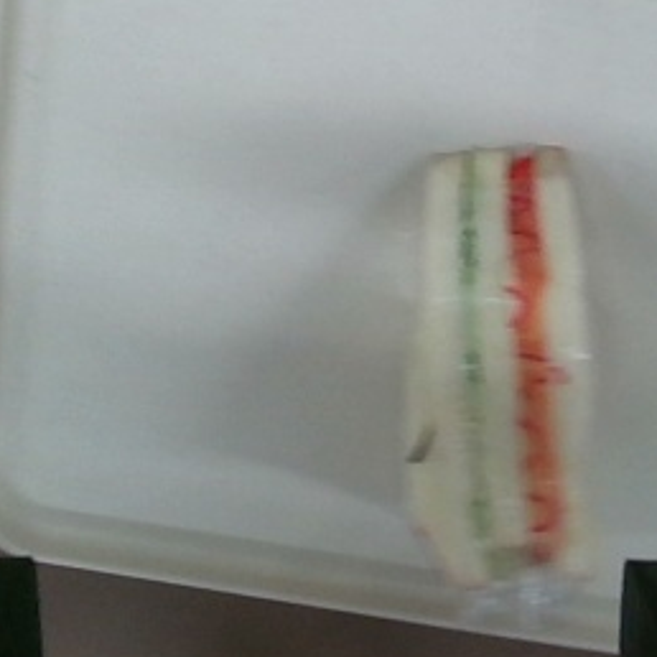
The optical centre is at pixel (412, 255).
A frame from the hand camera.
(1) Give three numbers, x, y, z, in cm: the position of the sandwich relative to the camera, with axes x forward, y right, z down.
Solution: (30.5, 2.8, 3.6)
